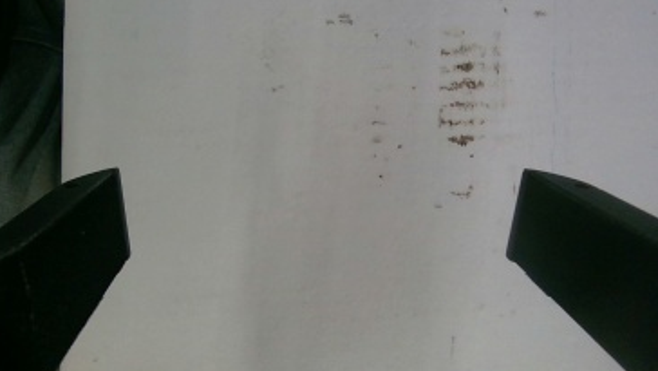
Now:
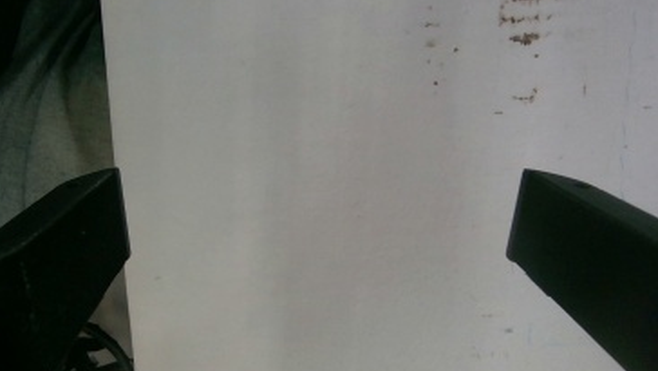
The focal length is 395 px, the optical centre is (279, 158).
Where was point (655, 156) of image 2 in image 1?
hidden
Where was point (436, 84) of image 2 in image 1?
[381, 177]
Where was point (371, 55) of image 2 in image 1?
[321, 147]
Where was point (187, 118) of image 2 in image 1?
[139, 198]
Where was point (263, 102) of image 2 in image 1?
[216, 186]
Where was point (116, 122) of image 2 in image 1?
hidden
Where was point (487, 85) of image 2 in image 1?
[427, 181]
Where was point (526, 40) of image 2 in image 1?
[463, 141]
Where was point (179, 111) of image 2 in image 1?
[132, 191]
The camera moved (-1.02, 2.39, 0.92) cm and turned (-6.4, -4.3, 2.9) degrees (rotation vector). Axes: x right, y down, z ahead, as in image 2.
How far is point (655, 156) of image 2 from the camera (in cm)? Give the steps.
Same point in image 1: hidden, so can't triangulate
Estimated depth ~ 23.2 cm
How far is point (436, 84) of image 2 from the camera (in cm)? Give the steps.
Same point in image 1: (381, 177)
Lens distortion: small
Corrected for the turn = (381, 177) rotated by (6.4, 4.3, -2.9) degrees = (413, 127)
Disparity in y = 127 - 84 = 43 px
Pixels from centre = 127 - 158 = -31 px
Depth = (focal length * move down - pixels from centre * move ahead) / disparity = (395 * 2.39 - (-31) * 0.92) / 43 = (944.05 - (-28.52)) / 43 = 972.57 / 43 = 22.6 cm
